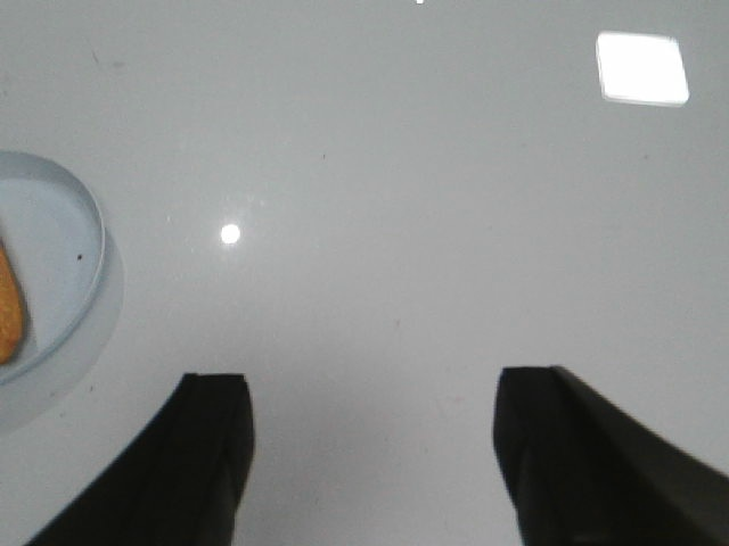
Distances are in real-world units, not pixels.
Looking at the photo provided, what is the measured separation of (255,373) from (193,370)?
0.040 metres

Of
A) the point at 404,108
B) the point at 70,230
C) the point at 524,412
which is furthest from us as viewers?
the point at 404,108

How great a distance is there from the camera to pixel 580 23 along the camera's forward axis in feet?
1.734

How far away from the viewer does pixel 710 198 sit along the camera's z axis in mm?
441

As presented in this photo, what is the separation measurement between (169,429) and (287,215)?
33.2cm

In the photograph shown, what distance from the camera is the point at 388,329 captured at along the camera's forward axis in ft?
1.249

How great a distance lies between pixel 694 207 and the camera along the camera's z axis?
1.432ft

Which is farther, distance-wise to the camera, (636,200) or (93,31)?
(93,31)

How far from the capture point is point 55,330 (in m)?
0.371

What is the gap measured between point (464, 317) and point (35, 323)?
28.5cm

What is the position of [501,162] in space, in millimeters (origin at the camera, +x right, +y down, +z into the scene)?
(113, -78, 450)

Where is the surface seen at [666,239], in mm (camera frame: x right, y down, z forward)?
(228, -15, 422)

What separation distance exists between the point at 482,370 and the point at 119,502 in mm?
315

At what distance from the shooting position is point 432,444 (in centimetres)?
34.7

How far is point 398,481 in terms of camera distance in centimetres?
33.7

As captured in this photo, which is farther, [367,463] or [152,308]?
[152,308]

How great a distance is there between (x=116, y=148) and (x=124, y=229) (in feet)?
0.250

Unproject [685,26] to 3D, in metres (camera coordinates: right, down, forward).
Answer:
(0.305, -0.220, 0.532)

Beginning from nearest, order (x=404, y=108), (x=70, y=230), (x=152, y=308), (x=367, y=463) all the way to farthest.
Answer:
(x=367, y=463)
(x=152, y=308)
(x=70, y=230)
(x=404, y=108)

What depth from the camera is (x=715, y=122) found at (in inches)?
18.84

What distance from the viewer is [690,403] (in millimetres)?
365

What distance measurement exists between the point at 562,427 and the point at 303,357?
285 millimetres

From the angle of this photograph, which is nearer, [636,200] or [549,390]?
[549,390]
